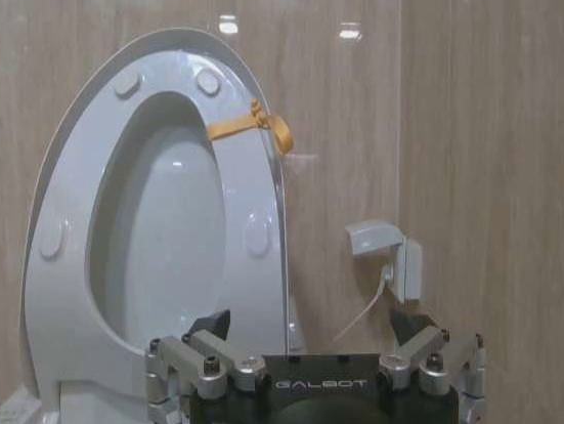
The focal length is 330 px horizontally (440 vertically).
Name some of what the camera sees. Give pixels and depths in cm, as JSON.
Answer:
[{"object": "raised lid", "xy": [164, 234], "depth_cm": 55.4}]

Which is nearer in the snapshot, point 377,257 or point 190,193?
point 190,193

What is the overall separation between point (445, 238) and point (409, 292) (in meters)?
0.14

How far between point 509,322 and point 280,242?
0.31 metres

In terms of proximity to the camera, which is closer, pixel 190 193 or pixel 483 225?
pixel 483 225

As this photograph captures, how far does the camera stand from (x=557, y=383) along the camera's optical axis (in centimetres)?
32.4

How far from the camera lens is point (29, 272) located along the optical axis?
0.47 m

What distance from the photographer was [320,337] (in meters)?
0.81

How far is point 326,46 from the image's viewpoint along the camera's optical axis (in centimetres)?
81.7

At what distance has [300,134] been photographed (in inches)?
32.14

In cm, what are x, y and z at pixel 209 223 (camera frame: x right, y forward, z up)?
(-11.9, 55.2, -1.5)

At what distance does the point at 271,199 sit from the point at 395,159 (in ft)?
1.48

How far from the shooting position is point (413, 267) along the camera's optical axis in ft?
2.20

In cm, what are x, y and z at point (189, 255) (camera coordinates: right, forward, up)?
(-15.0, 54.8, -5.4)

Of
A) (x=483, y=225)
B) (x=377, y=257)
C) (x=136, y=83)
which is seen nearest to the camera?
(x=483, y=225)

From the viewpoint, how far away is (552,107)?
341 mm

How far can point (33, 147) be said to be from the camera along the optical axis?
81.0 centimetres

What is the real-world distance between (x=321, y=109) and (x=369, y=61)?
0.483 ft
